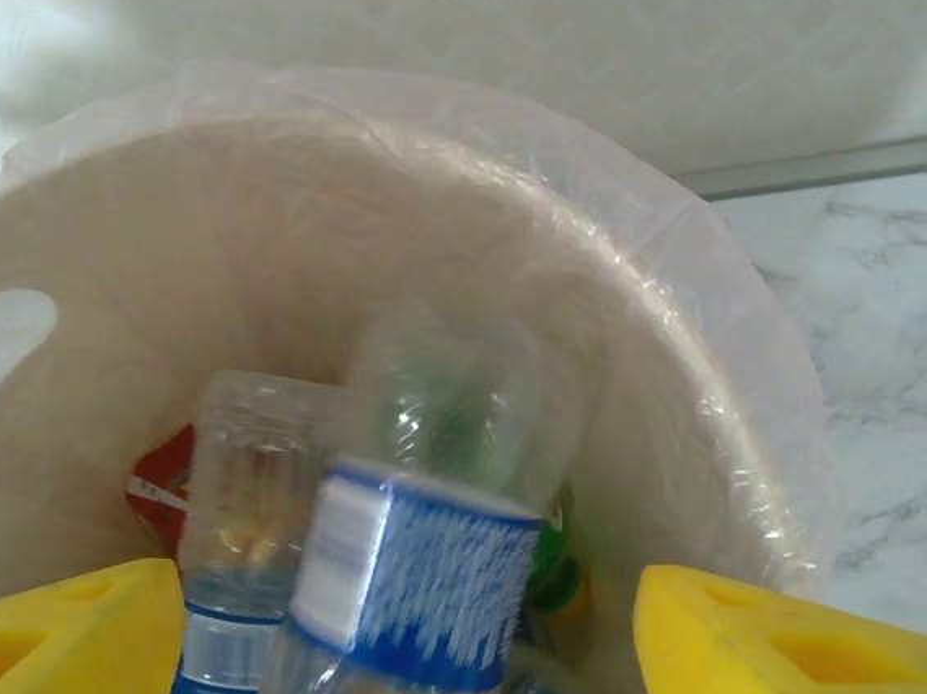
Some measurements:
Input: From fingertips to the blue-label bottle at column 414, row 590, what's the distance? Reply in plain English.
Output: I estimate 0.051 m.
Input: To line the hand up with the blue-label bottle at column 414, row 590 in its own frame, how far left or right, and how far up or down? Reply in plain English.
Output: Move the gripper 0.001 m to the right and 0.035 m down.
